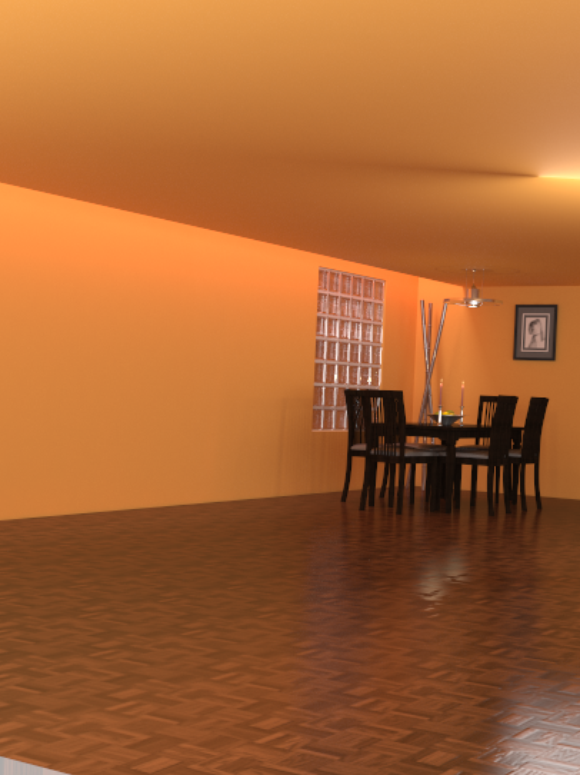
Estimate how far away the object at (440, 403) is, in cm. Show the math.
Edges: (440, 379), (440, 423)
True size: about 30.4 cm
Size in the image = 423 - 379 = 44 px
Focal length: about 1270 px
Depth = focal length * true size / size in the image = 1270 * 30.4 / 44 = 877.5 cm
